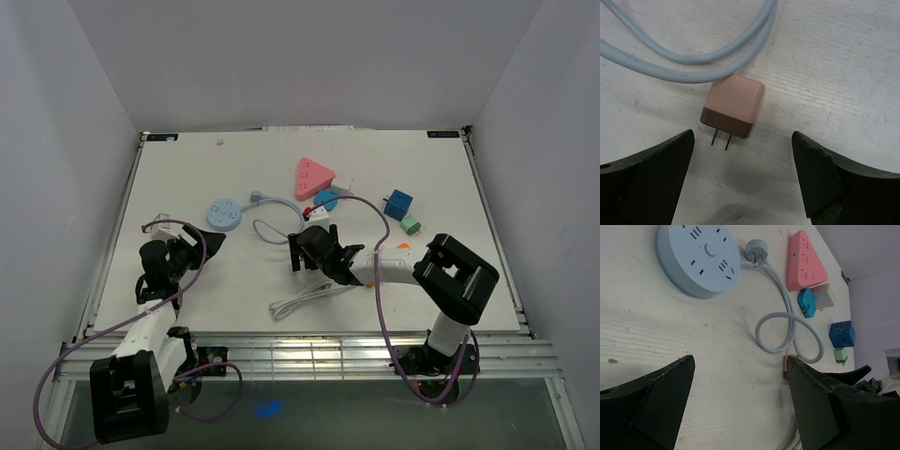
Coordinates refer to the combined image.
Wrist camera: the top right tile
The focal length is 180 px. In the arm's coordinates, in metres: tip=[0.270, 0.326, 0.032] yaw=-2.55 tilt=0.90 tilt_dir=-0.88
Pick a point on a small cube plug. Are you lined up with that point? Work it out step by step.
Small cube plug: pixel (733, 111)
Where the gripper would land if lowered vertically: (742, 135)
Offset right in the image ≈ -0.005 m
Offset up in the image ≈ 0.019 m
Image right, in the arm's axes = (cos(yaw), sin(yaw)) = (cos(-2.55), sin(-2.55)) = (-0.830, -0.558)
Image up, in the arm's axes = (-sin(yaw), cos(yaw)) = (0.558, -0.830)
Move = offset right * image right + offset up * image up = -0.005 * (-0.830, -0.558) + 0.019 * (0.558, -0.830) = (0.015, -0.013) m
Target = tip + move = (0.270, 0.326) + (0.015, -0.013) = (0.285, 0.313) m
Distance to move = sqrt(0.015^2 + (-0.013)^2) = 0.01985 m
Lined up (within 0.02 m)? 0.01985 < 0.02, so yes
